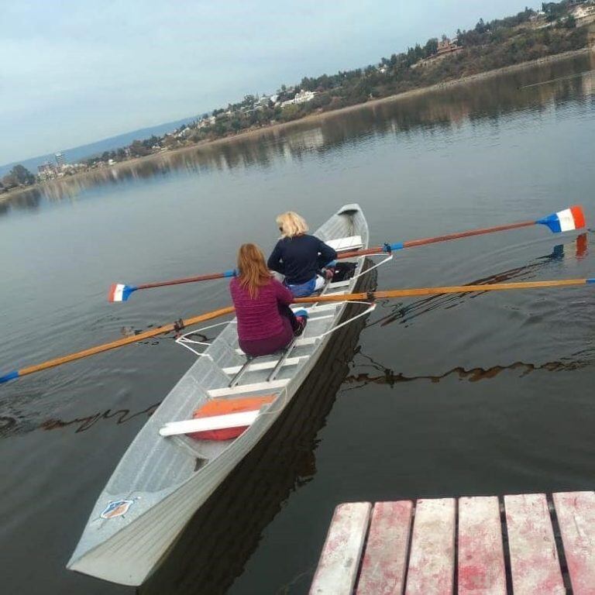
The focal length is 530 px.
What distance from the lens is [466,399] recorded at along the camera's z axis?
7.59 metres

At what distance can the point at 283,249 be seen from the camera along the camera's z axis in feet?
32.3

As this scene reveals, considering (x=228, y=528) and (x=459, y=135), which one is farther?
(x=459, y=135)

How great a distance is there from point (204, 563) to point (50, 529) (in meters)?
2.35

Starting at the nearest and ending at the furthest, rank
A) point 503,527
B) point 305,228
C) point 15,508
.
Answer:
1. point 503,527
2. point 15,508
3. point 305,228

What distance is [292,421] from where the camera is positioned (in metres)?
8.00

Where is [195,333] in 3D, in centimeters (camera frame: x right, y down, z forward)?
(-239, 84, 1234)

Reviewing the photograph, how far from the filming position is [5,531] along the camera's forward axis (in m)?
6.84

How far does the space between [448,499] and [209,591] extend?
105 inches

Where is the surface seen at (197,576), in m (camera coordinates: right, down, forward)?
(-1.06, 2.96, 5.60)

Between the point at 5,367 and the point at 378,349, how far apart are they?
30.0ft

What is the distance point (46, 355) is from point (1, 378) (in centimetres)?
369

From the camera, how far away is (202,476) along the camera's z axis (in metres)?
5.64

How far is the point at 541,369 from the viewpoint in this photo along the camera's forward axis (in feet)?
25.6

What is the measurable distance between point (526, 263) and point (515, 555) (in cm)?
922

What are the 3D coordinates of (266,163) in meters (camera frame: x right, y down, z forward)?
(-2.90, -12.65, 49.88)

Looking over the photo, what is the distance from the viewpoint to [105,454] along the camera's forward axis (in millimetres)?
8219

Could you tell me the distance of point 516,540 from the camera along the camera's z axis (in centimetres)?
409

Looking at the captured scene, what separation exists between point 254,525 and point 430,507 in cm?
244

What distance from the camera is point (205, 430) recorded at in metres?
6.68

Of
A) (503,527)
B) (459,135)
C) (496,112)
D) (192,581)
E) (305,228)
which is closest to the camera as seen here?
(503,527)

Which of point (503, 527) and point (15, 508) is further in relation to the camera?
point (15, 508)

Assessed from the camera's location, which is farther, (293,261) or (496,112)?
(496,112)
